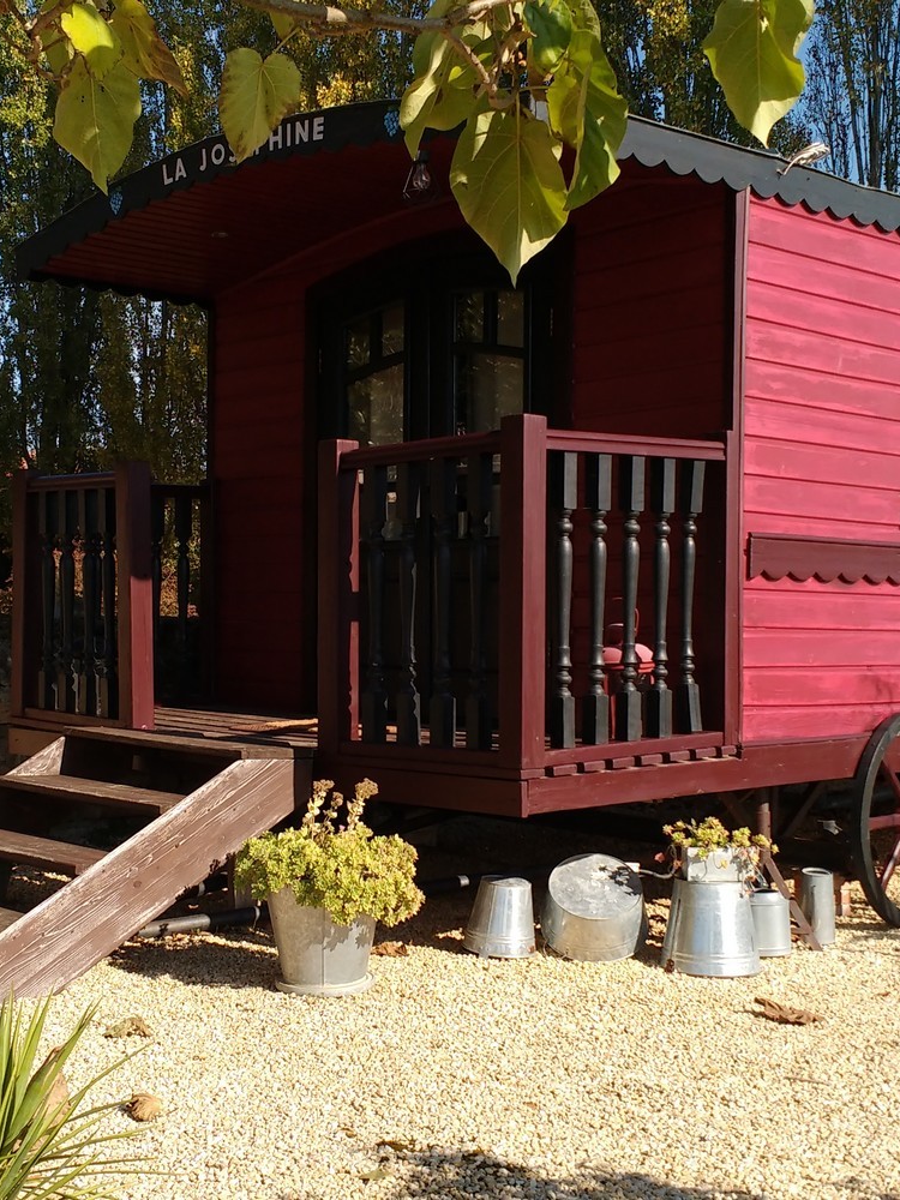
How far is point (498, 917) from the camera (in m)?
5.387
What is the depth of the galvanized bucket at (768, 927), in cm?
544.1
